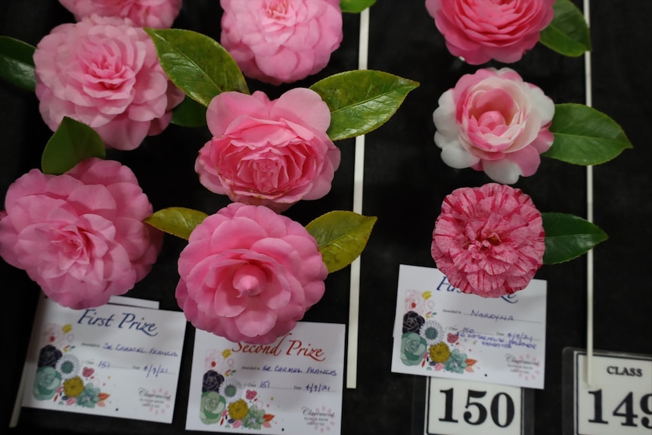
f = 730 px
the surface at (x=389, y=148) observed depth ... 55.8 centimetres
point-to-point distance the pale pink camellia at pixel (x=249, y=274)–the surface at (x=523, y=207) ... 17.5 centimetres
depth at the white plastic stick at pixel (x=358, y=210) ... 54.2 centimetres
deeper object, the pale pink camellia at pixel (x=249, y=274) vs the card with colourful flower graphic at pixel (x=104, y=361) ... the card with colourful flower graphic
distance camera to the surface at (x=523, y=207) ... 45.3 centimetres
depth to the surface at (x=605, y=11) ... 58.8 centimetres
